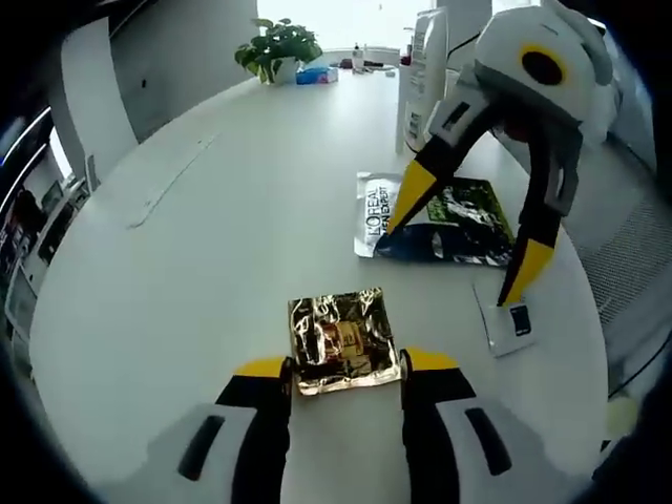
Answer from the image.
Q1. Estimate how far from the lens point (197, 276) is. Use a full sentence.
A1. In this image, the depth of point (197, 276) is roughly 16.1 centimetres.

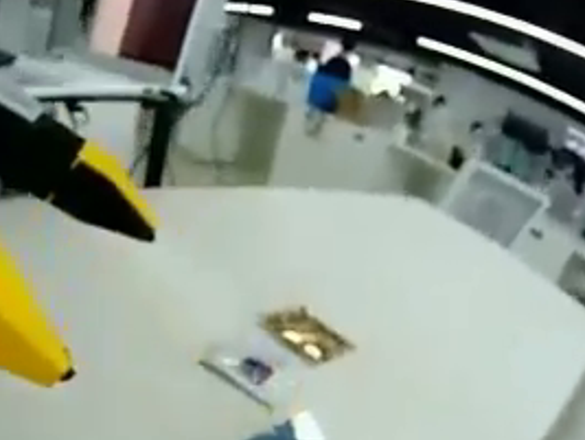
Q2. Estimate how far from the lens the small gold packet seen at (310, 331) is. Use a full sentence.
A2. In this image, the depth of the small gold packet seen at (310, 331) is roughly 37.5 centimetres.

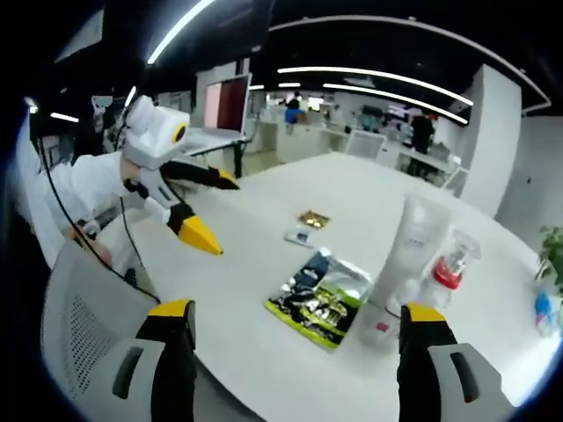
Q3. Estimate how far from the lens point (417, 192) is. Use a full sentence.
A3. In this image, the depth of point (417, 192) is roughly 70.3 centimetres.

